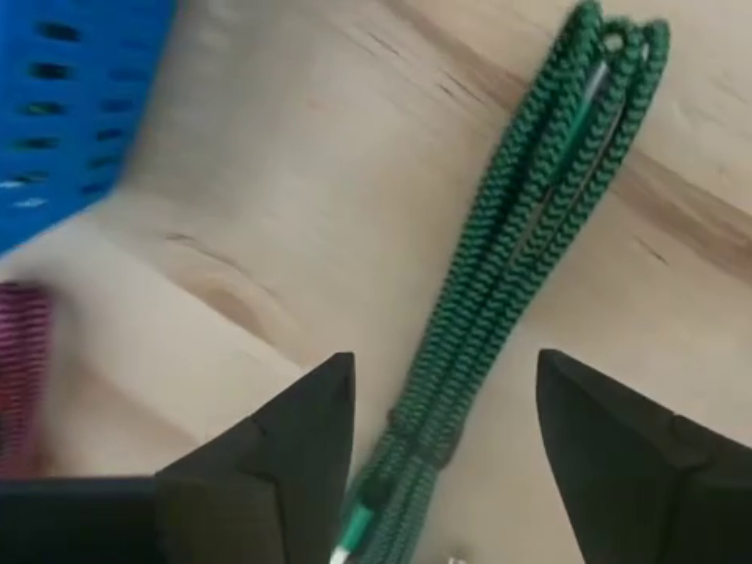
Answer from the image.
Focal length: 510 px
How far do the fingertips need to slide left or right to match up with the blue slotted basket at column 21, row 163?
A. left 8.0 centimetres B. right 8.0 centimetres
A.
